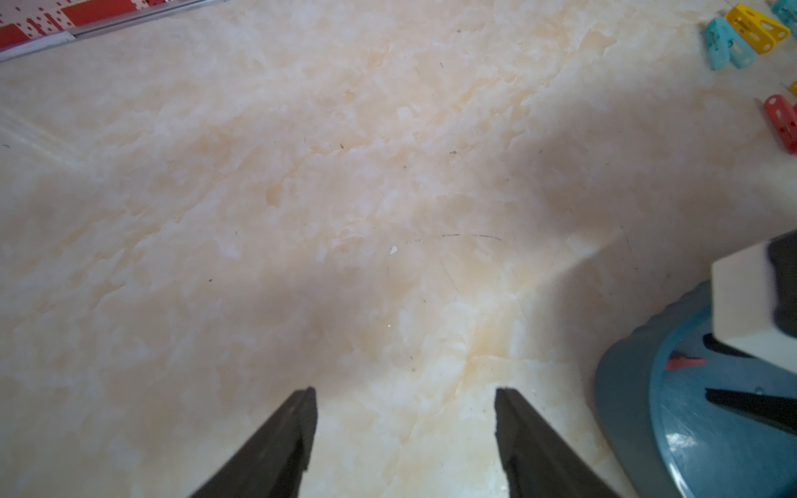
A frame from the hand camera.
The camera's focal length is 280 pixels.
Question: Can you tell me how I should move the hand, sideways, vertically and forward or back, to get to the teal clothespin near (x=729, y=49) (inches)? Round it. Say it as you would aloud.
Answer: thirteen inches to the right, then five inches up, then eleven inches forward

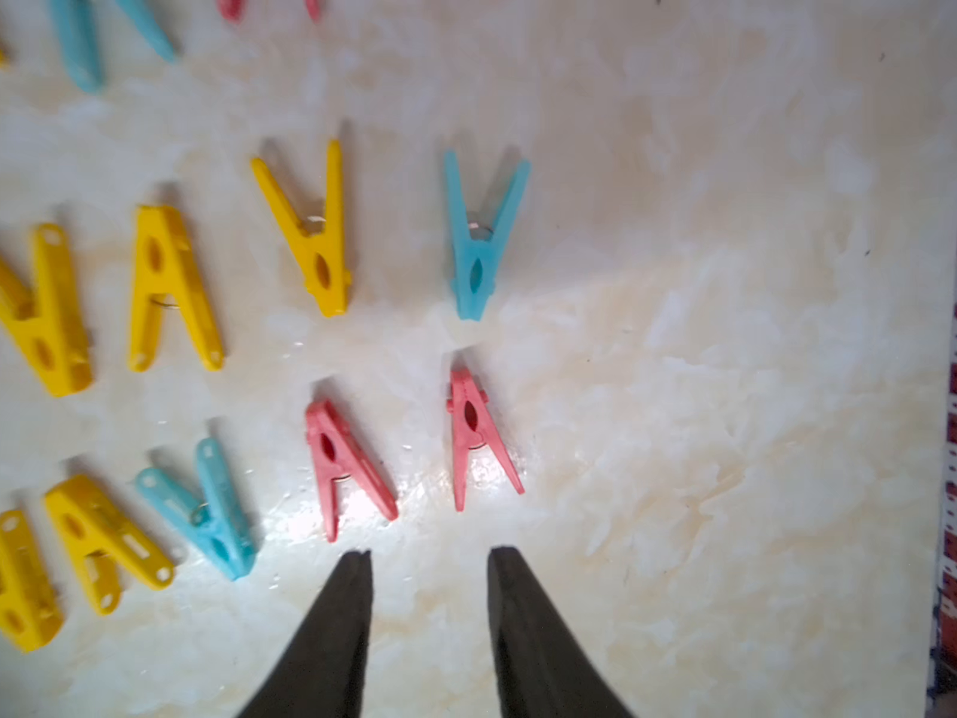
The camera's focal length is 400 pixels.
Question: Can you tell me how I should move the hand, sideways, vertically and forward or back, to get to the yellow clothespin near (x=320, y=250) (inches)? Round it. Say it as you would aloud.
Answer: one inch to the left, then two inches up, then three inches forward

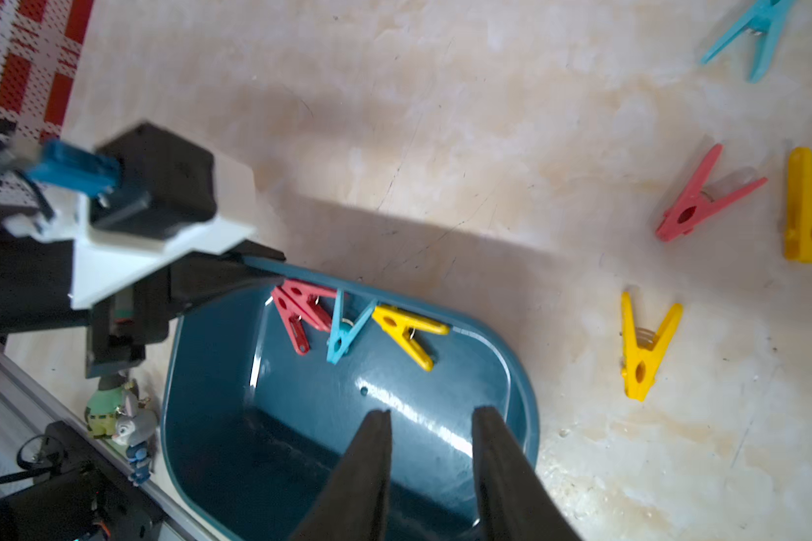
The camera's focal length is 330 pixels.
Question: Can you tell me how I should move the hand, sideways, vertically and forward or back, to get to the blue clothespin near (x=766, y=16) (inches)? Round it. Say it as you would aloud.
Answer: seven inches to the right, then four inches up, then six inches forward

